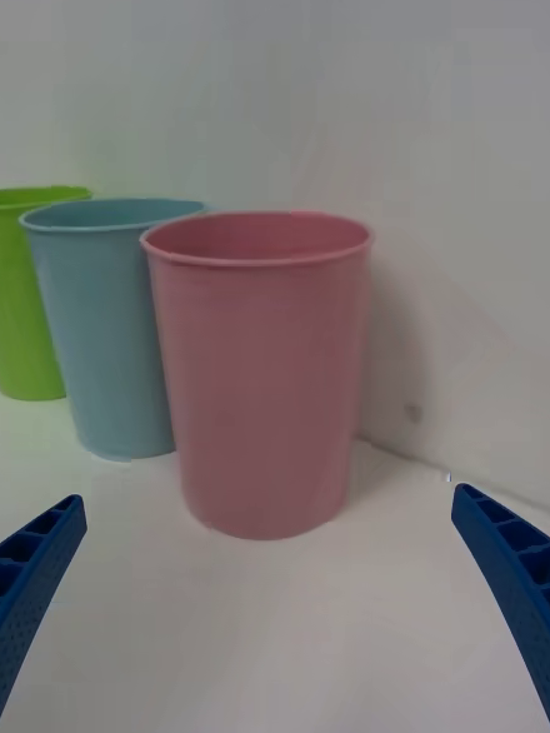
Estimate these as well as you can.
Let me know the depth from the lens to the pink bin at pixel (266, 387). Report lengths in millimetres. 321 millimetres
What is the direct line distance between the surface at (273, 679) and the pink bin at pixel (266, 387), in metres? 0.174 metres
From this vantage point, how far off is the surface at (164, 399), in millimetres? 452 millimetres
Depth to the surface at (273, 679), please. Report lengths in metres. 0.287 metres
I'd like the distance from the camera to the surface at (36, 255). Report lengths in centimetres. 39.8 centimetres
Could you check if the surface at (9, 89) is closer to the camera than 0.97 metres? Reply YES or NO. YES
